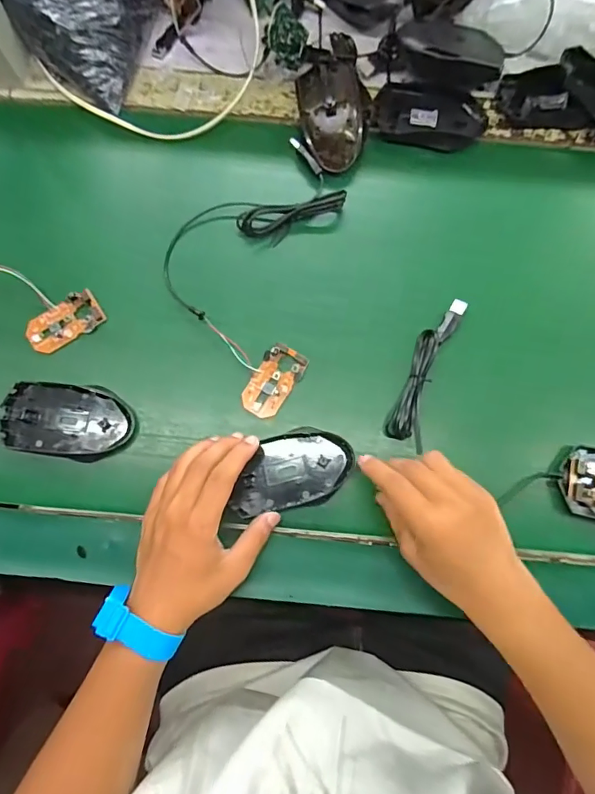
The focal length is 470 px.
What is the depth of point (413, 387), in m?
0.41
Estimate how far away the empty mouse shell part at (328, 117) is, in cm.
46.0
